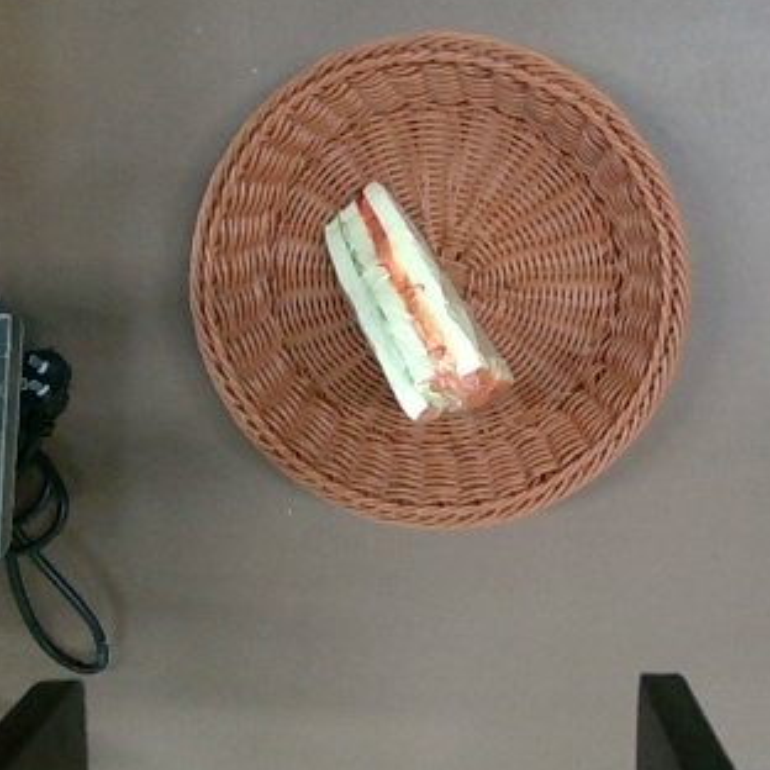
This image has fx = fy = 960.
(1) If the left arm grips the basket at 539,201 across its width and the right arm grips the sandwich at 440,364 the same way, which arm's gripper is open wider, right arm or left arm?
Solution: left arm
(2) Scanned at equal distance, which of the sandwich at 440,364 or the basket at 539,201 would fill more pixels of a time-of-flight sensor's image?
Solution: the basket
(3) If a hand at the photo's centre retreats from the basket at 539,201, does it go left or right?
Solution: left
